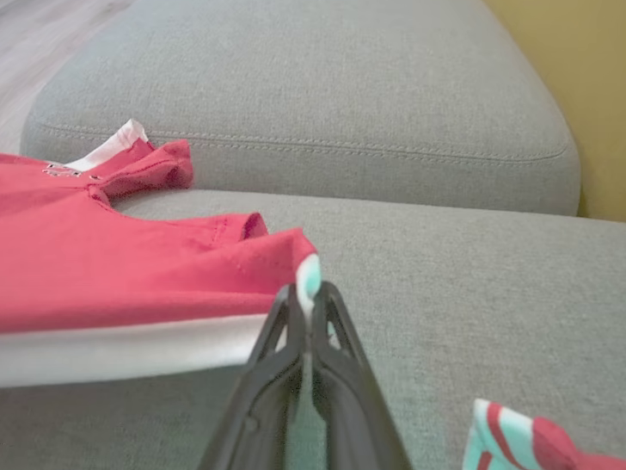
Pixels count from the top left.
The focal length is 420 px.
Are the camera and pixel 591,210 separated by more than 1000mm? No
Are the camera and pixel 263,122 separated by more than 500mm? No
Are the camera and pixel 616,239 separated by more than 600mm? No
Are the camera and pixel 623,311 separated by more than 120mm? Yes
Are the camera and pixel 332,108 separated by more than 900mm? No
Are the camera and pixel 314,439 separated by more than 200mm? No
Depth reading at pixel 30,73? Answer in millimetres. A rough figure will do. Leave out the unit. 1213
